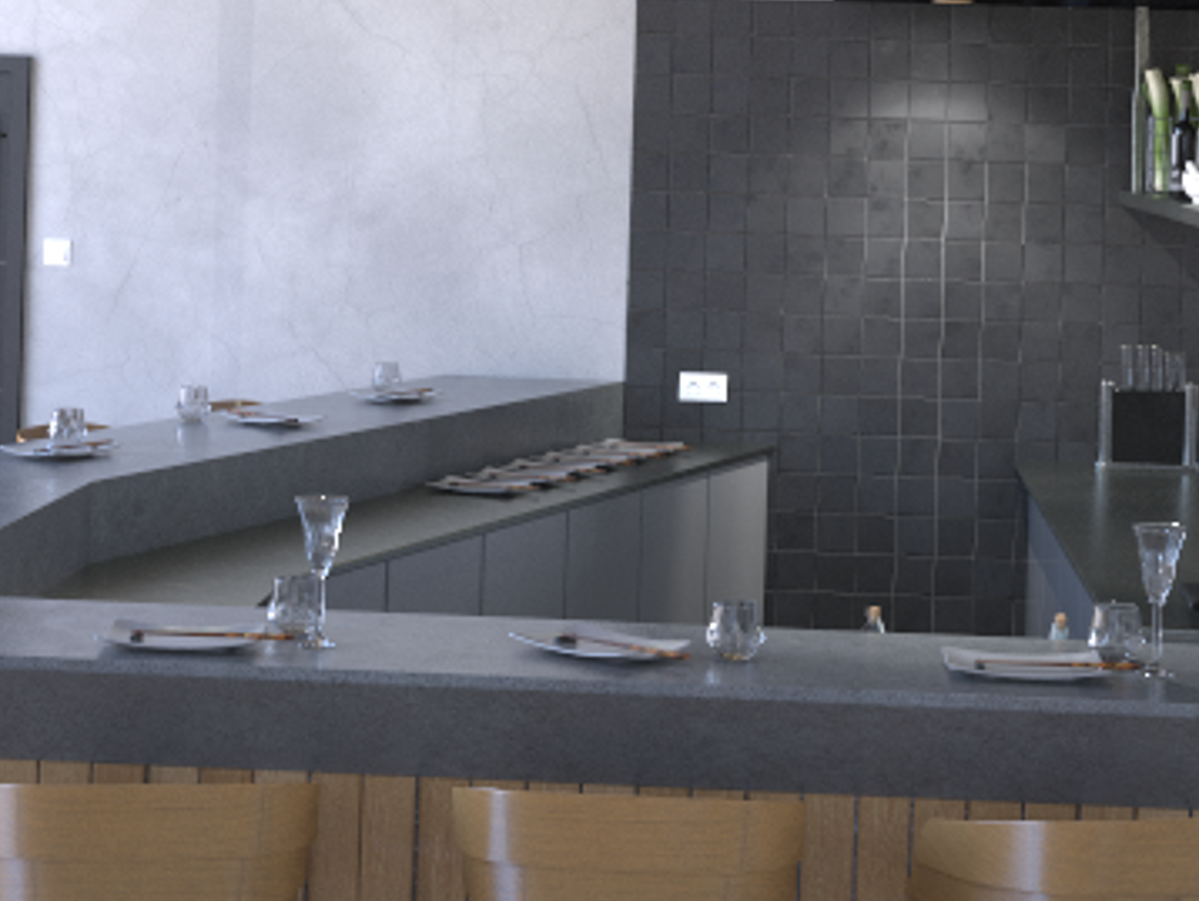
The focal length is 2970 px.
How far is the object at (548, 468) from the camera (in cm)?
828.0
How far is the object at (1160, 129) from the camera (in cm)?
878.1
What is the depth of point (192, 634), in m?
4.554
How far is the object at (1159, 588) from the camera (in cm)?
457.6
